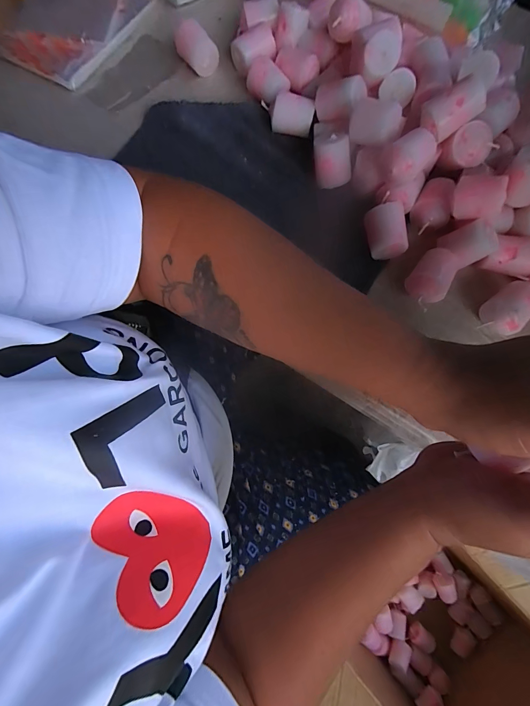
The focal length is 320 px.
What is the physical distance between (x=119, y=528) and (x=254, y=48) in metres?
0.503

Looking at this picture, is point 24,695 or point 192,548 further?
point 192,548

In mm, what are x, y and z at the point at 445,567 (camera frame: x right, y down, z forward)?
(384, 455, 684)

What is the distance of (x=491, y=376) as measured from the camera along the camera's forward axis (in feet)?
0.482

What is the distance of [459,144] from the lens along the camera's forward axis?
0.310 meters

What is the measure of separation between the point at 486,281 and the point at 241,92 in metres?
0.368

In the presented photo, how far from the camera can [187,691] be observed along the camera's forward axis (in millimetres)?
180

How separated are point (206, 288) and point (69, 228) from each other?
2.91 inches

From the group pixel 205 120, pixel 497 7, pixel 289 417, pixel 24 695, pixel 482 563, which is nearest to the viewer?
pixel 24 695

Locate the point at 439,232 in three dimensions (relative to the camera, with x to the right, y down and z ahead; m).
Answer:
(0.181, -0.125, 0.334)

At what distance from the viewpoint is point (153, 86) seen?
39.6 centimetres

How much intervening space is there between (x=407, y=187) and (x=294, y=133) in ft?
0.477

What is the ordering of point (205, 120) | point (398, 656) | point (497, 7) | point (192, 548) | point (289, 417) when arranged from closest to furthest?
point (192, 548), point (205, 120), point (497, 7), point (398, 656), point (289, 417)

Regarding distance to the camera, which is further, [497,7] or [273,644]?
[497,7]

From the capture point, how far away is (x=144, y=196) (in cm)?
19.1

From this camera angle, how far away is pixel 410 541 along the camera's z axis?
195mm

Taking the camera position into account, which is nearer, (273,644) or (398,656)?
(273,644)

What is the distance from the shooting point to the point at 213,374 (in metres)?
0.456

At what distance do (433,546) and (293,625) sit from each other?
10.4 cm

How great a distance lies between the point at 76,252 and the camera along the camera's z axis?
6.50 inches

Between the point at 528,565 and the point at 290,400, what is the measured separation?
2.245 feet

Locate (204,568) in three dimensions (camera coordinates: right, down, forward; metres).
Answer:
(-0.037, 0.131, 0.196)

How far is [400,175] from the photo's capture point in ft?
0.972
